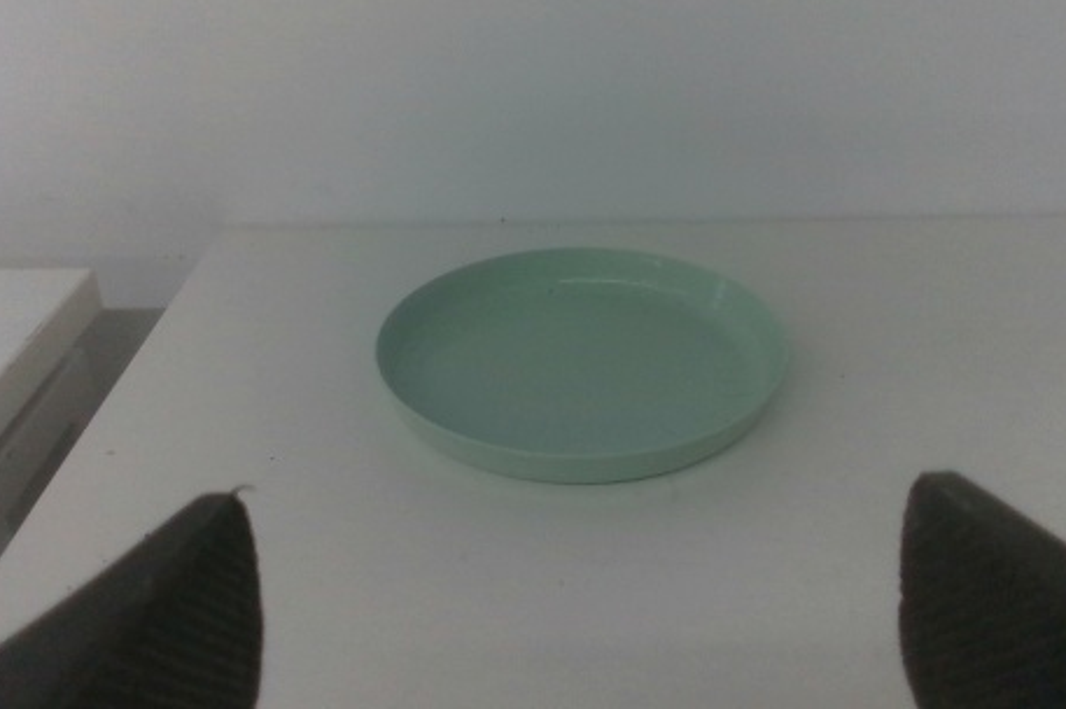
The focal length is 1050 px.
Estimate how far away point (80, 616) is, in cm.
8.8
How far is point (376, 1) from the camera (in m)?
0.575
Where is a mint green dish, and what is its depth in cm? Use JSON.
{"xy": [584, 362], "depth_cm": 48.2}
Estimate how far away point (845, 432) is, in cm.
43.4
